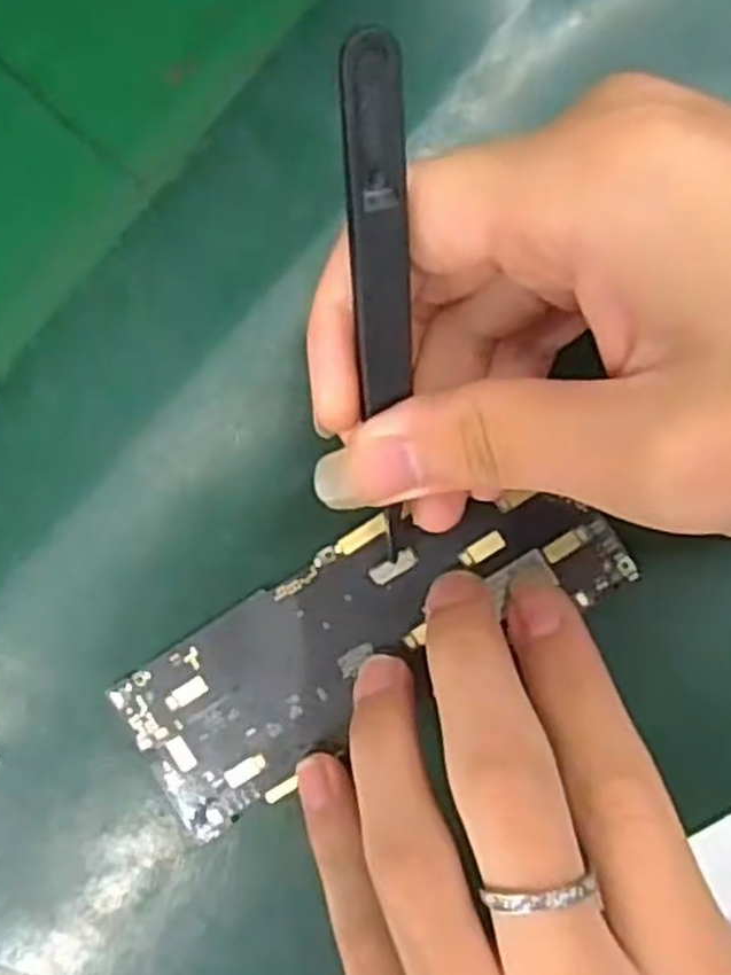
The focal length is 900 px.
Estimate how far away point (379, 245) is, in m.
0.17
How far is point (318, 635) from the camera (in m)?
0.22
